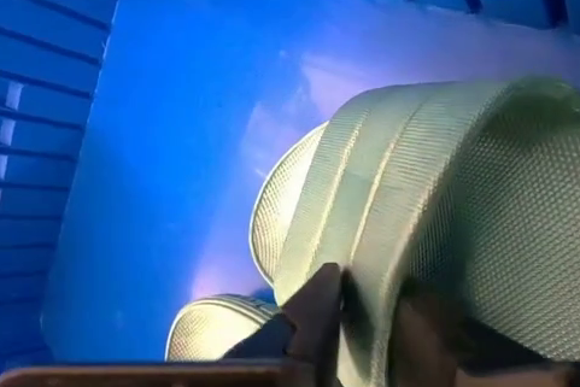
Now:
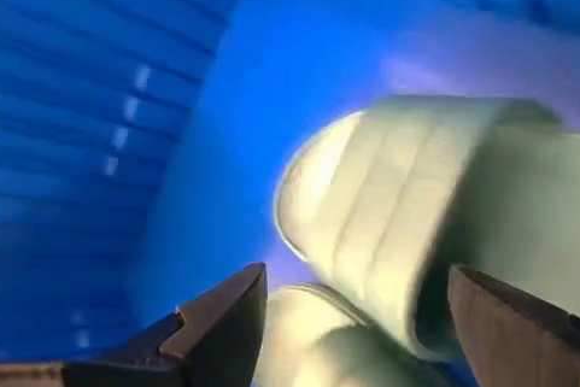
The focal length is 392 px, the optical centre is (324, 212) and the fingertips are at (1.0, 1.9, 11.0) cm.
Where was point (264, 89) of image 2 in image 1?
[168, 97]
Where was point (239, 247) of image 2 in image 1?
[168, 274]
